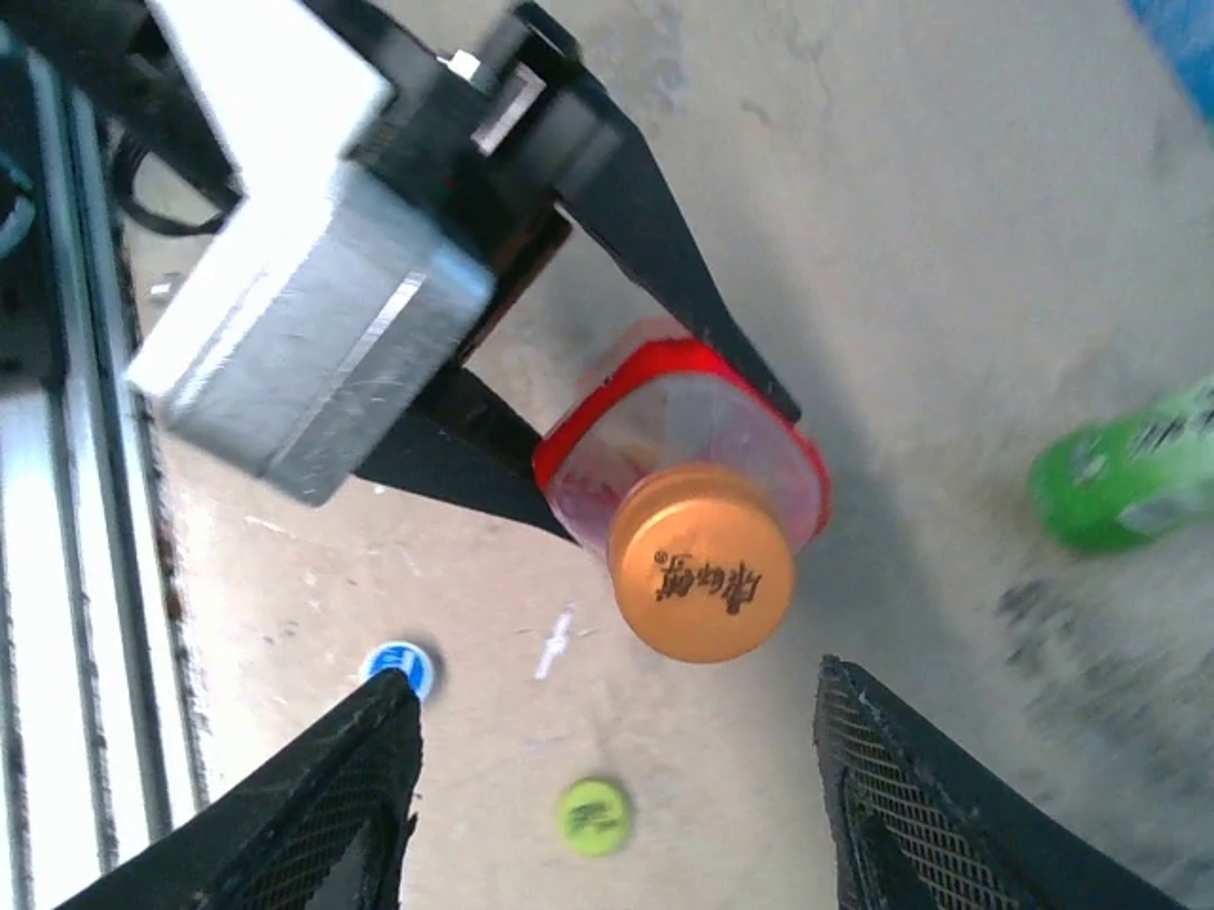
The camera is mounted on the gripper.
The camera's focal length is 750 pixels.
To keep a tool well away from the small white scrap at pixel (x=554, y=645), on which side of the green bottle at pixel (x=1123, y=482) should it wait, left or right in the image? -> right
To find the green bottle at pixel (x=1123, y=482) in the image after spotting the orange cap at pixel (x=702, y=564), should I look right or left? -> right
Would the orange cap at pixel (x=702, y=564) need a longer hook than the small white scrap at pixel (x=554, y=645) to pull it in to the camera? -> no
